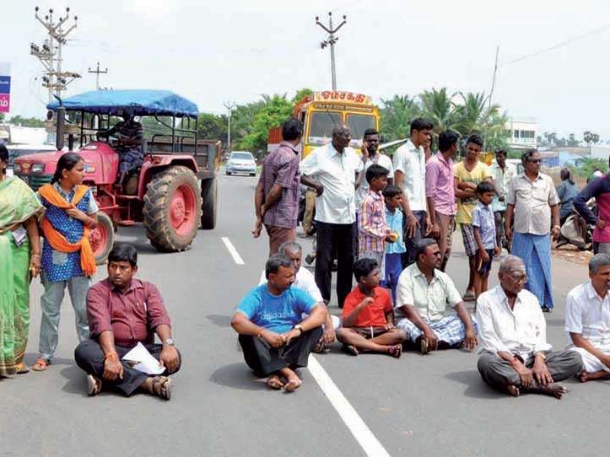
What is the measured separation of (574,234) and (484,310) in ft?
33.6

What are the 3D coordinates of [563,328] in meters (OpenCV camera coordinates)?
(2.57, 1.00, 8.38)

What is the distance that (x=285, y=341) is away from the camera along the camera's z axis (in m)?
5.93

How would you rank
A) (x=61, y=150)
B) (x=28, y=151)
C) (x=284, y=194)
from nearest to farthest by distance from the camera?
(x=284, y=194) → (x=61, y=150) → (x=28, y=151)

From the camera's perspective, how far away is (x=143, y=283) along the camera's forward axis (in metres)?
6.06

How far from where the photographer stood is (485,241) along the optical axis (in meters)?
9.09

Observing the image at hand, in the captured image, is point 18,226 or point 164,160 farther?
point 164,160

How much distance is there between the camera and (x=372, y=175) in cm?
817

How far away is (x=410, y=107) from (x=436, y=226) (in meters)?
44.7

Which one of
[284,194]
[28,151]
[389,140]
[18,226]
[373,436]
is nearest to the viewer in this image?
[373,436]

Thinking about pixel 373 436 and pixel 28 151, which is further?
pixel 28 151

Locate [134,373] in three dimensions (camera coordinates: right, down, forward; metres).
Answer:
(-1.14, 0.97, 5.64)

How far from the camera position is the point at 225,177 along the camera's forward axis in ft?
144

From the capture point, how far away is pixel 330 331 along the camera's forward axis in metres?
6.76

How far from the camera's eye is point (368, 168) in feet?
27.5

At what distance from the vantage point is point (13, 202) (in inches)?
237

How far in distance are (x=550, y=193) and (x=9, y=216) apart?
18.3 feet

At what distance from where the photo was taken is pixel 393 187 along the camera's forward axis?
845cm

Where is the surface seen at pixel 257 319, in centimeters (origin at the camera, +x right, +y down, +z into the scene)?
(-35, 67, 622)

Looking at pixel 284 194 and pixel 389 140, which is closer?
pixel 284 194

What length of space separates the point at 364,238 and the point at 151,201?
17.8ft

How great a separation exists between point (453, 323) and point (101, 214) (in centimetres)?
600

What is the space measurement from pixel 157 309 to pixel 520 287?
264cm
